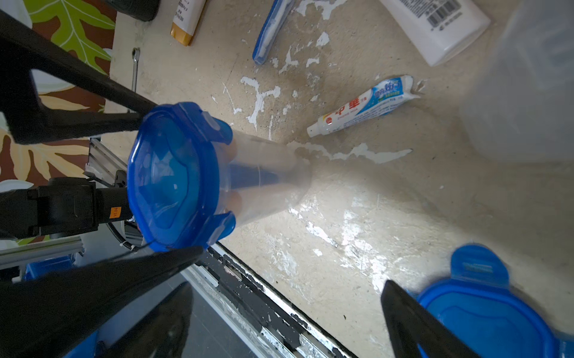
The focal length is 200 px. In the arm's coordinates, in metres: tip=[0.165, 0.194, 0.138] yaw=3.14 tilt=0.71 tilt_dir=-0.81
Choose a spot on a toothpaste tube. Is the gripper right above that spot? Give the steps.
Toothpaste tube: pixel (375, 103)
Where the gripper would land: (352, 234)
Error right in the picture ~ 0.025 m
Error up in the picture ~ 0.117 m
Picture right, in the arm's axes = (cos(yaw), sin(yaw)) = (cos(3.14), sin(3.14)) = (-1.000, 0.002)
Picture up, in the arm's axes = (-sin(yaw), cos(yaw)) = (-0.002, -1.000)
Move = error right * picture right + error up * picture up = 0.025 * (-1.000, 0.002) + 0.117 * (-0.002, -1.000) = (-0.025, -0.117) m
Goal = tip + move = (0.165, 0.194) + (-0.025, -0.117) = (0.140, 0.077) m
Length of the move = sqrt((-0.025)**2 + (-0.117)**2) = 0.120 m
Lined up (within 0.02 m)? 0.120 >= 0.02, so no
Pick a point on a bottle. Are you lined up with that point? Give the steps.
Bottle: pixel (184, 38)
Where the gripper would land: (352, 234)
Error right in the picture ~ -0.254 m
Error up in the picture ~ 0.266 m
Picture right, in the arm's axes = (cos(yaw), sin(yaw)) = (cos(3.14), sin(3.14)) = (-1.000, 0.002)
Picture up, in the arm's axes = (-sin(yaw), cos(yaw)) = (-0.002, -1.000)
Move = error right * picture right + error up * picture up = -0.254 * (-1.000, 0.002) + 0.266 * (-0.002, -1.000) = (0.253, -0.267) m
Goal = tip + move = (0.165, 0.194) + (0.253, -0.267) = (0.418, -0.073) m
Length of the move = sqrt(0.253**2 + (-0.267)**2) = 0.368 m
Lined up (within 0.02 m)? 0.368 >= 0.02, so no
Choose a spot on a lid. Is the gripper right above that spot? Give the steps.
Lid: pixel (172, 164)
Where the gripper would land: (352, 234)
Error right in the picture ~ -0.065 m
Error up in the picture ~ 0.058 m
Picture right, in the arm's axes = (cos(yaw), sin(yaw)) = (cos(3.14), sin(3.14)) = (-1.000, 0.002)
Picture up, in the arm's axes = (-sin(yaw), cos(yaw)) = (-0.002, -1.000)
Move = error right * picture right + error up * picture up = -0.065 * (-1.000, 0.002) + 0.058 * (-0.002, -1.000) = (0.065, -0.058) m
Goal = tip + move = (0.165, 0.194) + (0.065, -0.058) = (0.230, 0.136) m
Length of the move = sqrt(0.065**2 + (-0.058)**2) = 0.087 m
Lined up (within 0.02 m)? 0.087 >= 0.02, so no
